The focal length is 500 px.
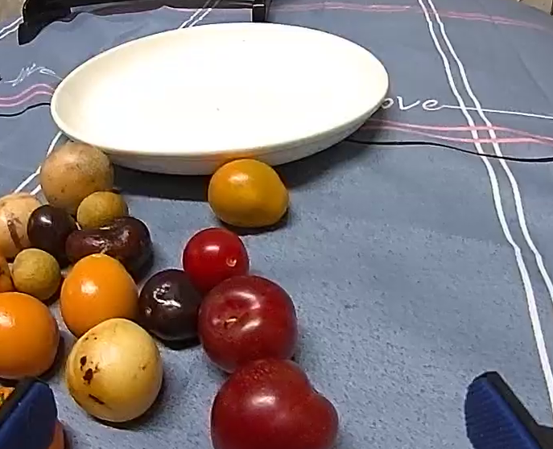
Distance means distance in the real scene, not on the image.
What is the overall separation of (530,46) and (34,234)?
0.535 m

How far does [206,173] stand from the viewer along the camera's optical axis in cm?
28.7

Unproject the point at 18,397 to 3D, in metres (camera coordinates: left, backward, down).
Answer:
(0.055, -0.090, 0.037)

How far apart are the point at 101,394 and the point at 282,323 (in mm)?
70

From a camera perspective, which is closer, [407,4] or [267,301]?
[267,301]

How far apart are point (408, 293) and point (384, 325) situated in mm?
24

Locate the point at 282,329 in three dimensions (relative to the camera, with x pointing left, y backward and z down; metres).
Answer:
(-0.002, -0.176, 0.038)

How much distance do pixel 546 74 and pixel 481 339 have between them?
0.355 meters

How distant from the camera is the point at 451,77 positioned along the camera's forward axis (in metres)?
0.420

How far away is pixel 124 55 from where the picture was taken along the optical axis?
1.397 feet

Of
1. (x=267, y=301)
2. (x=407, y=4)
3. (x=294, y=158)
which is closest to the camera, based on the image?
(x=267, y=301)

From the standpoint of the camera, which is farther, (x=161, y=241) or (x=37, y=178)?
(x=37, y=178)

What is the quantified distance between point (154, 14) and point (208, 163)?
45.8cm

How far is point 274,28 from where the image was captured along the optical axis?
454 millimetres

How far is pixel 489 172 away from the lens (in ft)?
0.983

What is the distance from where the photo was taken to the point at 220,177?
0.846ft

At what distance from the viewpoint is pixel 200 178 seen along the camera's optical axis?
0.306 m

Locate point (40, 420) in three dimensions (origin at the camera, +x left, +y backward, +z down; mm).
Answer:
(52, -95, 43)

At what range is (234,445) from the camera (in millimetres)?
142

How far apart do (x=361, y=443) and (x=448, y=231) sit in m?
0.136

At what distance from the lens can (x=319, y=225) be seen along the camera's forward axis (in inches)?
10.45

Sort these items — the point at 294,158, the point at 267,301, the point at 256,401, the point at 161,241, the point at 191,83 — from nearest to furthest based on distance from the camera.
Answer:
the point at 256,401
the point at 267,301
the point at 161,241
the point at 294,158
the point at 191,83

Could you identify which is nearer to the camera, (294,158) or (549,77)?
(294,158)
